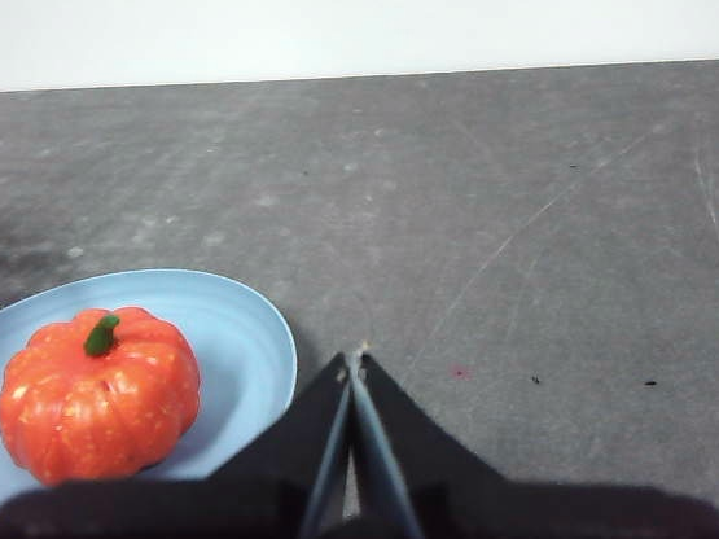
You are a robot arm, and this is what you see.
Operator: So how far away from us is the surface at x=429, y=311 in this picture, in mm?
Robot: roughly 341 mm
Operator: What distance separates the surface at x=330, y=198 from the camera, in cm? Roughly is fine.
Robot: roughly 47 cm
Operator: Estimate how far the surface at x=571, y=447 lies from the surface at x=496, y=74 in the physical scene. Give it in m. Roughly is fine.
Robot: roughly 0.55 m
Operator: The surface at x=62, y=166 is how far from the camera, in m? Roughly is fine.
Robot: roughly 0.57 m
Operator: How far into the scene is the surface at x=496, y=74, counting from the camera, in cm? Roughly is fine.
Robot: roughly 70 cm
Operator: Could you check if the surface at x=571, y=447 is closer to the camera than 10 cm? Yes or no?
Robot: no
